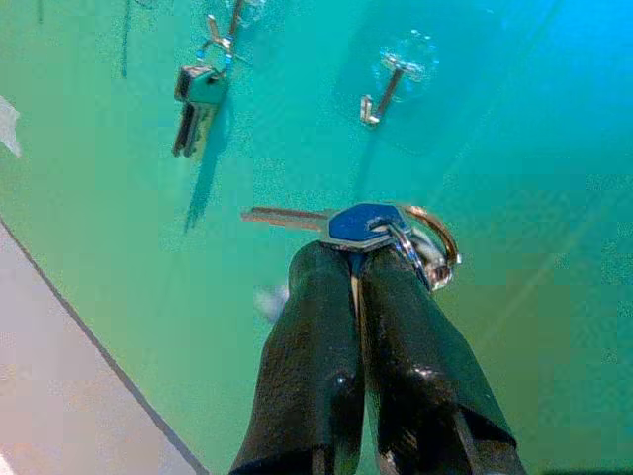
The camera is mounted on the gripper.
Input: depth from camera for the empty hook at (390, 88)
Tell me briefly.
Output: Its depth is about 14.7 cm.
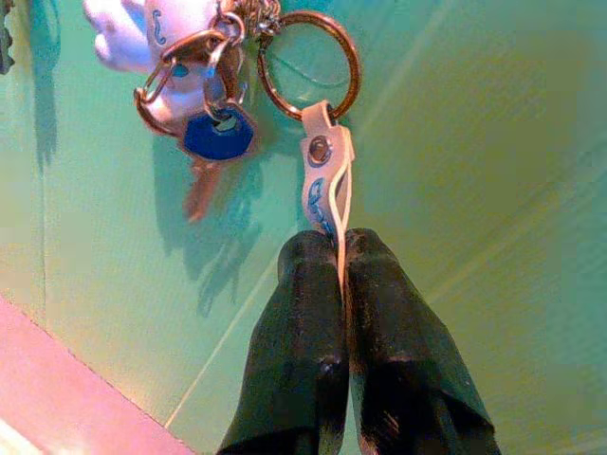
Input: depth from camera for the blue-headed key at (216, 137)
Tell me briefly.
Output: Its depth is about 11.1 cm.
